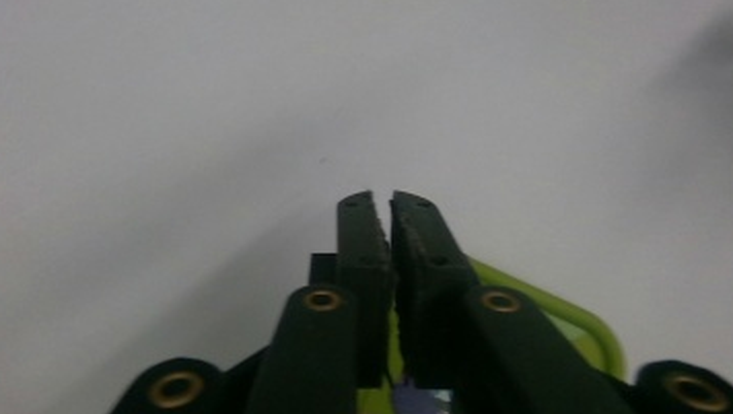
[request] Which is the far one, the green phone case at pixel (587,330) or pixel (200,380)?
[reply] the green phone case at pixel (587,330)
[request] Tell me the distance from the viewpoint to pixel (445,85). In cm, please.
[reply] 19.4 cm
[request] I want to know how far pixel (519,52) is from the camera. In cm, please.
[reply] 21.0 cm
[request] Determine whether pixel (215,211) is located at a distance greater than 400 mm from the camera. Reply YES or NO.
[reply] NO
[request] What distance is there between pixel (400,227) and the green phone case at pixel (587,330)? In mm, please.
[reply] 84 mm
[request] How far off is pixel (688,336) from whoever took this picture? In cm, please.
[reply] 16.2 cm
